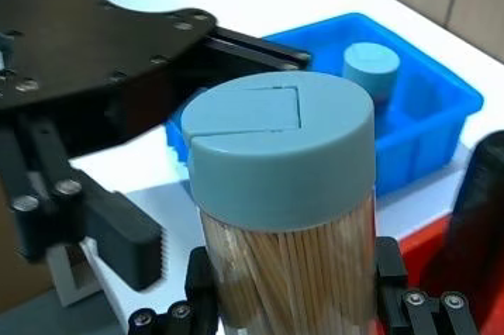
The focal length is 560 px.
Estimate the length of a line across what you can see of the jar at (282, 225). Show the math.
True size ≈ 4.2 cm
Endpoints: (204, 231), (374, 219)
Size in the image = √((374 - 204)² + (231 - 219)²) = 170 px
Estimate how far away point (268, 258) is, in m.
0.126
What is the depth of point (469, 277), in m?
0.312
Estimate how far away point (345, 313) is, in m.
0.138
